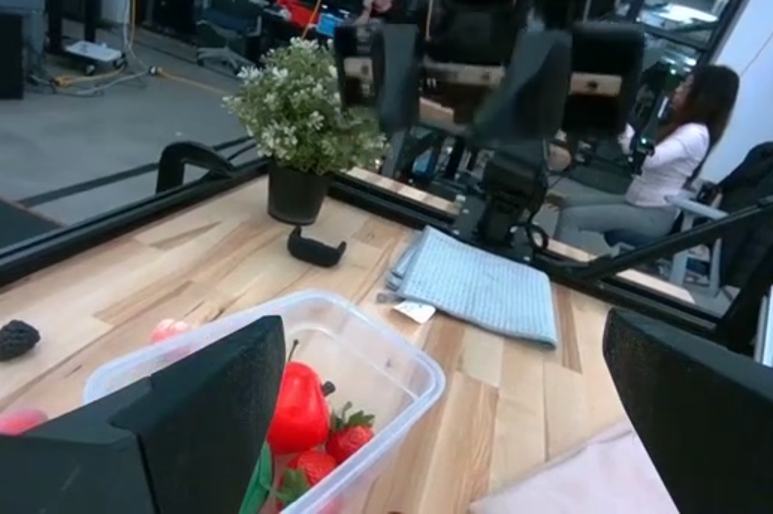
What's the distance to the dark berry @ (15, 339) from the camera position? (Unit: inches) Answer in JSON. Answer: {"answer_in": 12.5}
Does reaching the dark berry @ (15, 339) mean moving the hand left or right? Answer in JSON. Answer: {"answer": "left"}
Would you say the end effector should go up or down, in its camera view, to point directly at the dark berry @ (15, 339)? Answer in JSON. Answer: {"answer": "down"}
